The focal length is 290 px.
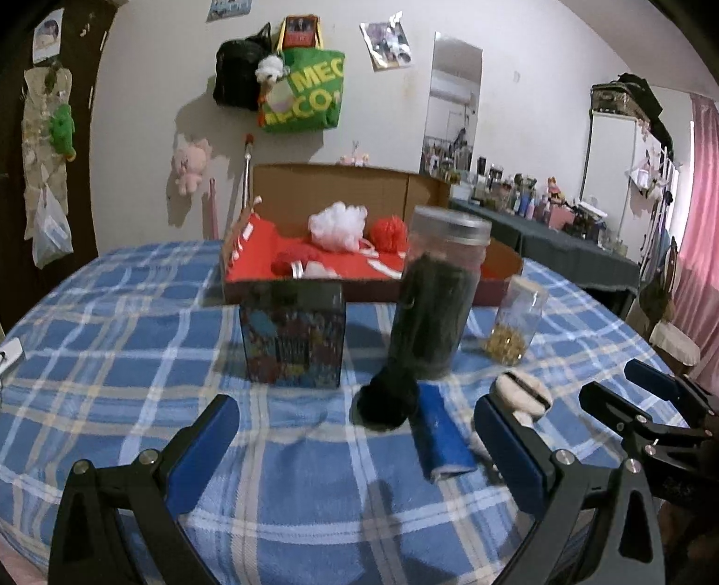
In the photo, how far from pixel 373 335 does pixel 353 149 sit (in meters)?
1.20

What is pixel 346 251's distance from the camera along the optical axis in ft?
1.53

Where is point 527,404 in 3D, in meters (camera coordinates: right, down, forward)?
(0.132, 0.085, 0.183)

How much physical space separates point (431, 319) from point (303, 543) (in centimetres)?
16.2

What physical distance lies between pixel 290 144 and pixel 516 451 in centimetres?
135.9

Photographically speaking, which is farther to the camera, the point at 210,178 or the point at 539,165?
the point at 539,165

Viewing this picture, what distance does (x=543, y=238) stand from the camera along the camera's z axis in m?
0.84

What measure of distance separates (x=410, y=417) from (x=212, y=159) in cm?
136.0

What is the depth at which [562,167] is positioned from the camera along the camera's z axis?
4.750 ft

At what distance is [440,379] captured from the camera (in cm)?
22.0

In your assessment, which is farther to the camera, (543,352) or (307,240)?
(307,240)

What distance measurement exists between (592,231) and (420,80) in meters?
1.24

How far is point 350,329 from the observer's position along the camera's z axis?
0.881 feet

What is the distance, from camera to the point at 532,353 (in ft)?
0.87

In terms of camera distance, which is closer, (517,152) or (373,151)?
(373,151)

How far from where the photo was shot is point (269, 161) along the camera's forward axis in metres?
1.17

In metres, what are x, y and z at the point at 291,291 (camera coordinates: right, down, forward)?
(-0.046, -0.001, 0.191)

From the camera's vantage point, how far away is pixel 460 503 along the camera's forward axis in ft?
0.40

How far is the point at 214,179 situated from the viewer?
1.14 meters

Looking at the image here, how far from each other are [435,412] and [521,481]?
0.365 ft

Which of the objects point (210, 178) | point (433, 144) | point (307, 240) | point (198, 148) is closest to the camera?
point (307, 240)

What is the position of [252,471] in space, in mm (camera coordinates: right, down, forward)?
(-60, 99, 128)

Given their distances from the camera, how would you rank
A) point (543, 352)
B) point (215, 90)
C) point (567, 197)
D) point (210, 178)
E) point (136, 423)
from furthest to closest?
point (567, 197) → point (210, 178) → point (215, 90) → point (543, 352) → point (136, 423)
